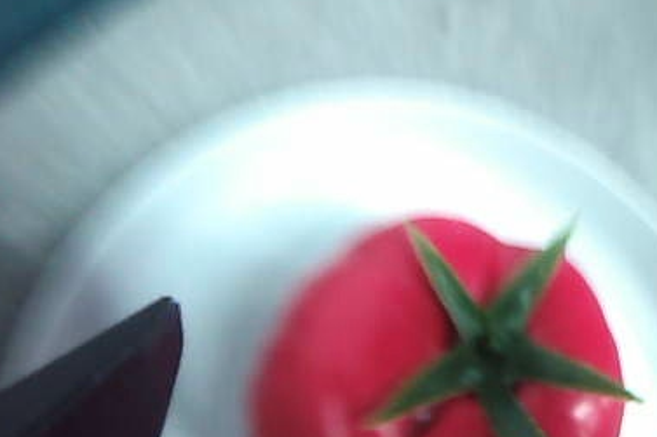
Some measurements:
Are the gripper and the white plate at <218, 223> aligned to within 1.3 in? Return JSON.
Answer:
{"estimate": false}
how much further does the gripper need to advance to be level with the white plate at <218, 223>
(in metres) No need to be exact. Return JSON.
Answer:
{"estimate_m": 0.09}
